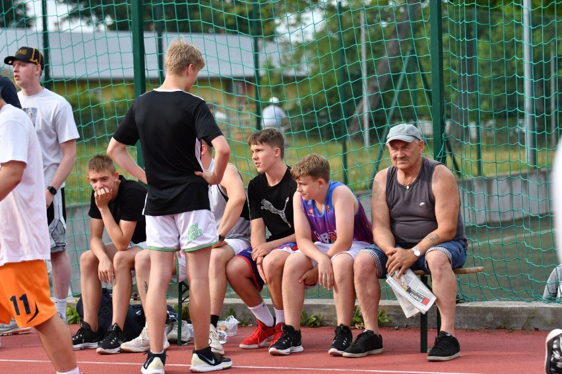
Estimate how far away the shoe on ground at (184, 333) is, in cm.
1118.7
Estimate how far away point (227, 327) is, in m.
11.64
